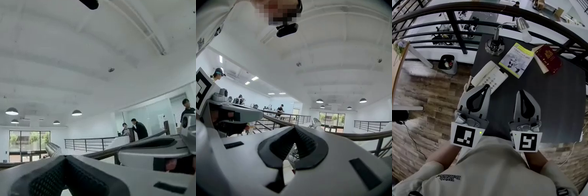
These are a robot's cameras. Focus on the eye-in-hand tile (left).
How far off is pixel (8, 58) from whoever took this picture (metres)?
Roughly 2.15 meters from the viewpoint.
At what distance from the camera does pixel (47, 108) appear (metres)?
That's 5.30 meters.
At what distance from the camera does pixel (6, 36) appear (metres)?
I'd estimate 1.64 meters.
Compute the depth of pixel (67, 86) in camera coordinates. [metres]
Depth: 4.40 meters.
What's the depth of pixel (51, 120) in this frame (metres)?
6.13 meters, roughly.
